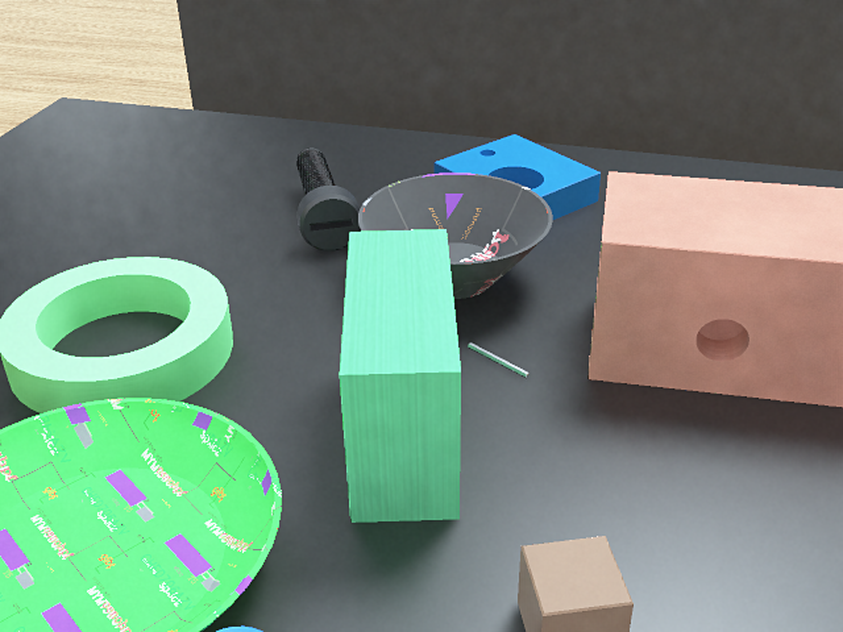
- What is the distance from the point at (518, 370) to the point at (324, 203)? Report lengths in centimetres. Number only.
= 16.4
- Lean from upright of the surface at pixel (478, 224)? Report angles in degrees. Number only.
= 39
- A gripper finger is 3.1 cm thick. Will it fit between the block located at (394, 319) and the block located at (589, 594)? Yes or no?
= yes
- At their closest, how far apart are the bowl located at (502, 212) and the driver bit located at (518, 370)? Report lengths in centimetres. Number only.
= 3.5
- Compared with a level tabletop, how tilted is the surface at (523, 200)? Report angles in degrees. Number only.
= 55
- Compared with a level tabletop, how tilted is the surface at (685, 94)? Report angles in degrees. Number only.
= 90
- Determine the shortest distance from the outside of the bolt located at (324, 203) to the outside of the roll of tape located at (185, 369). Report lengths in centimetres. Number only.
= 7.2
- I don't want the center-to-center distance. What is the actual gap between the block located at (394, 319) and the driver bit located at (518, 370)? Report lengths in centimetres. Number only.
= 1.6
